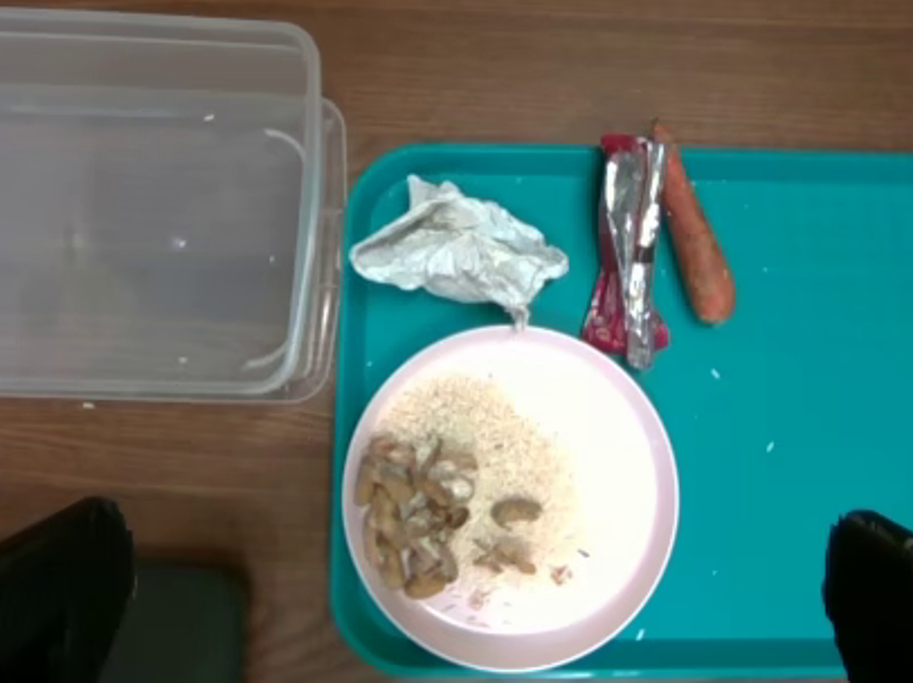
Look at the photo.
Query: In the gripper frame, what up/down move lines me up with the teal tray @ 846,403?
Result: 188 mm down
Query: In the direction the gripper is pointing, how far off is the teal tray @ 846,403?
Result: 293 mm
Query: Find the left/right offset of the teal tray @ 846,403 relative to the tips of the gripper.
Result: 221 mm to the right
